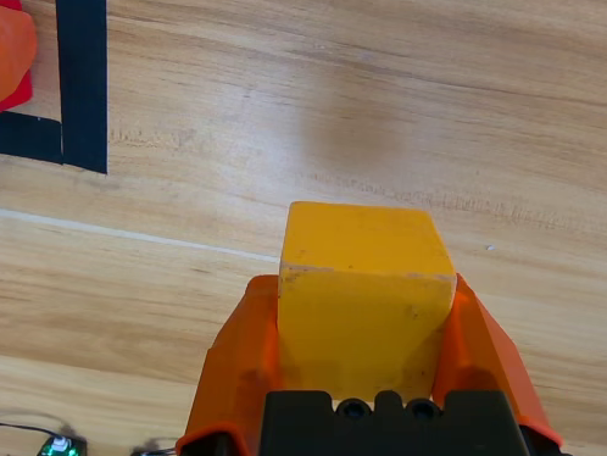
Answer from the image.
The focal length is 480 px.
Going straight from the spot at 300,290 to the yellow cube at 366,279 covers 16 millimetres.
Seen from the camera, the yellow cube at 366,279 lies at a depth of 111 millimetres.
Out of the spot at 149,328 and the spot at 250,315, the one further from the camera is the spot at 149,328.
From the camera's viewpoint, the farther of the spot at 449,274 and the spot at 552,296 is the spot at 552,296.
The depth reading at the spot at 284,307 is 115 millimetres.
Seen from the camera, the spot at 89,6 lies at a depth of 202 millimetres.
